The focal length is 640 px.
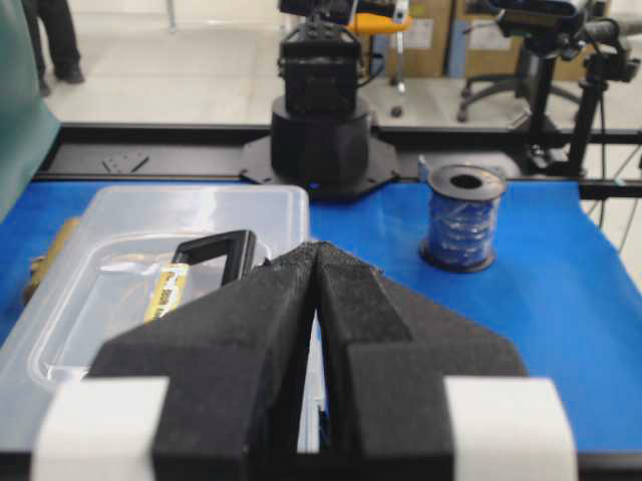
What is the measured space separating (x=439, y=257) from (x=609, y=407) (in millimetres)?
594

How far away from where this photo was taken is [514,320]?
11.7 centimetres

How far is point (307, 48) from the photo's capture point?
73.2 centimetres

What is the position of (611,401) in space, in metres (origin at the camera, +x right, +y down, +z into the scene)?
(0.042, 0.023, 0.087)

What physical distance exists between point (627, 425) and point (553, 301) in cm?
3.0

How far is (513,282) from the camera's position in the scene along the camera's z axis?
0.417 ft

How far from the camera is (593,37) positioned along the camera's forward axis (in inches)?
29.02

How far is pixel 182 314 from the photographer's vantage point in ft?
0.260

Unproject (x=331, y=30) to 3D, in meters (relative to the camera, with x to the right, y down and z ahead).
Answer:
(0.025, -0.238, 0.737)

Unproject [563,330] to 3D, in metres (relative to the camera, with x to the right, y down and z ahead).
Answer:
(0.040, 0.015, 0.100)

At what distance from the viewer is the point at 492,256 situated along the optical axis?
0.687m

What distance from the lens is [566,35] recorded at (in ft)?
2.365

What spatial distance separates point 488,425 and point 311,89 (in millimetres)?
730

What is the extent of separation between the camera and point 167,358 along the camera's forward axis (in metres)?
0.065

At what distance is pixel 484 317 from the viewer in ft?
0.437

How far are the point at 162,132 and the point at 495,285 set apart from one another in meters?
0.882
